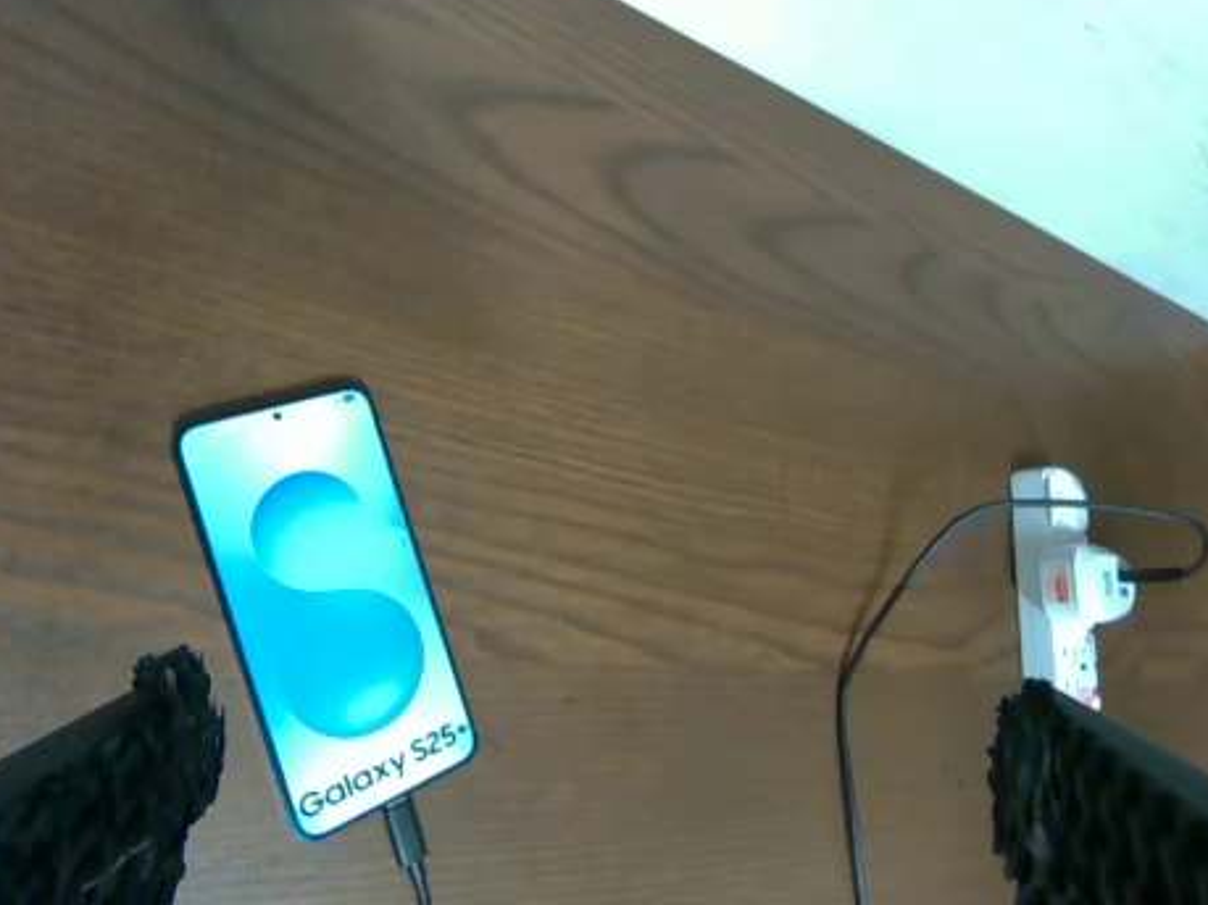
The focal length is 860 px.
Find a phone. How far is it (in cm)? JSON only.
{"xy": [303, 527], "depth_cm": 31.9}
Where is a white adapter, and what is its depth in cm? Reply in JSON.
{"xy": [1077, 593], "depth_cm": 53.6}
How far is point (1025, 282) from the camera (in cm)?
65.9
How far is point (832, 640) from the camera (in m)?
0.479
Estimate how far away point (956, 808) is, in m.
0.515
